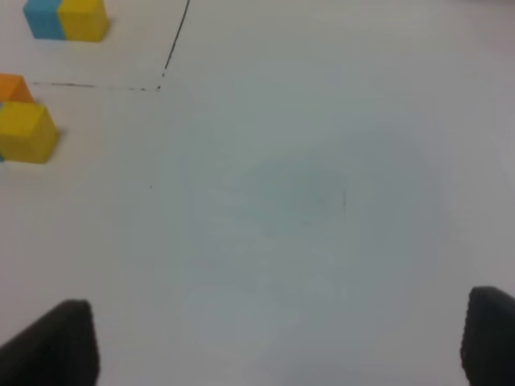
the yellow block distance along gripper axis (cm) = 34.9
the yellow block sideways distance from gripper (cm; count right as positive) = -20.6
